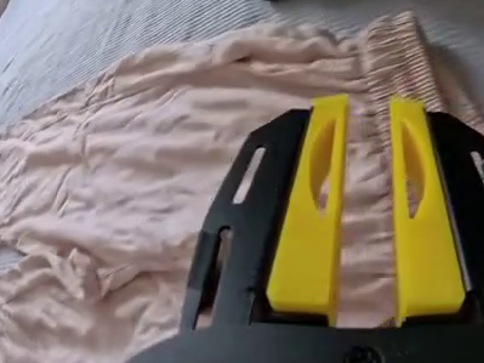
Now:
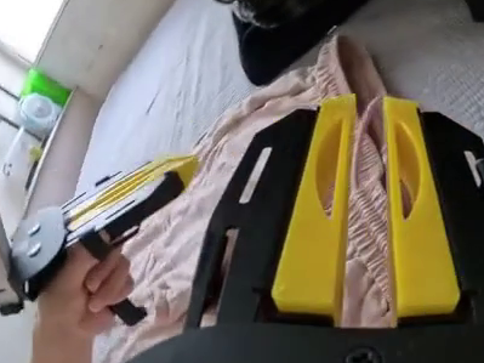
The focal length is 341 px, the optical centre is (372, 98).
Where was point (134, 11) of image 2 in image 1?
out of view
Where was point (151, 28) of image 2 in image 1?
out of view
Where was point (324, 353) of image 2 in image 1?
on the gripper
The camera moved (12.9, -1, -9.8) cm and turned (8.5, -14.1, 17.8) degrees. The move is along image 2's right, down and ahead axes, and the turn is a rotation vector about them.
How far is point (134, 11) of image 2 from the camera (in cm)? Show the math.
In image 1: out of view, so can't triangulate
Depth ≈ 173.2 cm
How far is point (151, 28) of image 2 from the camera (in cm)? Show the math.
In image 1: out of view, so can't triangulate
Depth ≈ 181.9 cm
